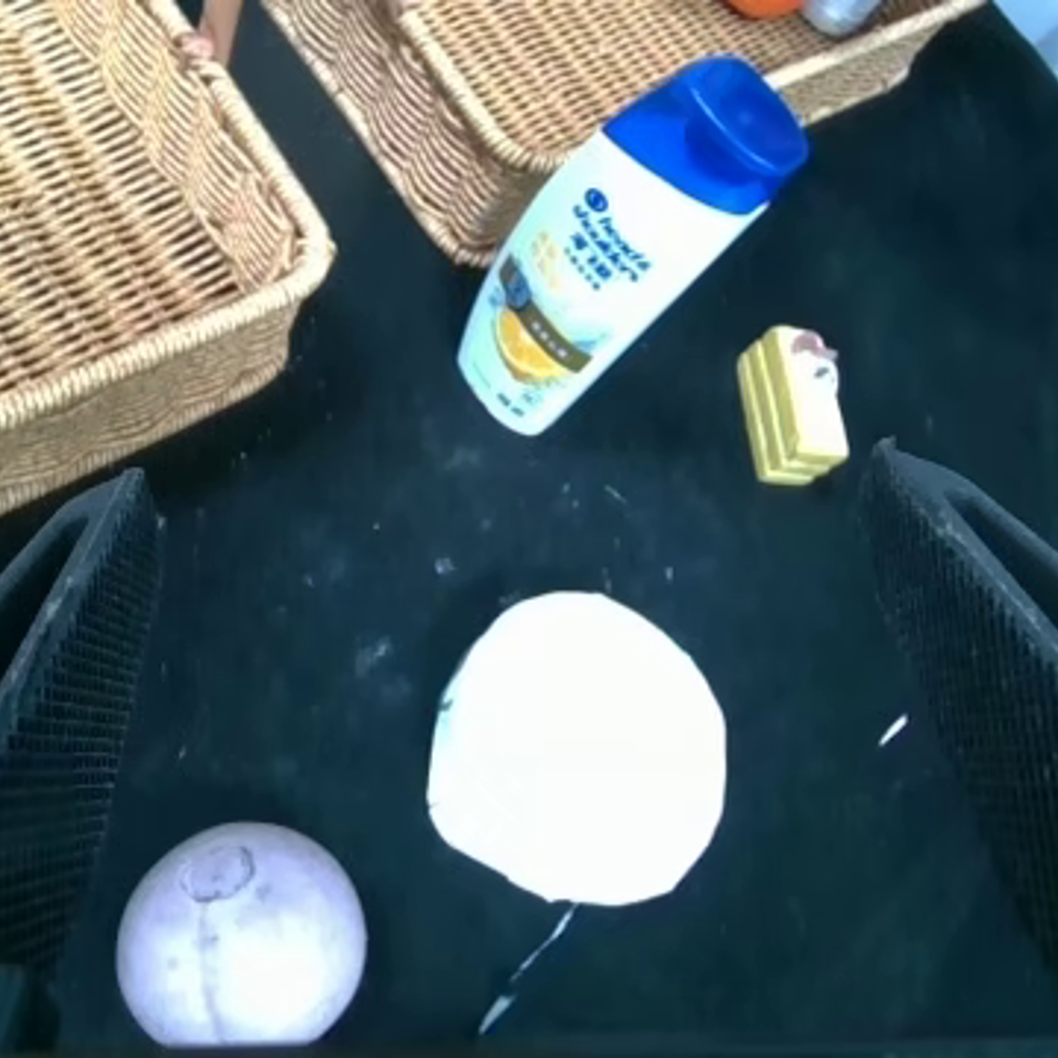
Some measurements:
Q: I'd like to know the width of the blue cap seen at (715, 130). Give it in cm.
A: 4.5
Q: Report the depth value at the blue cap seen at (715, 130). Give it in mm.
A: 265
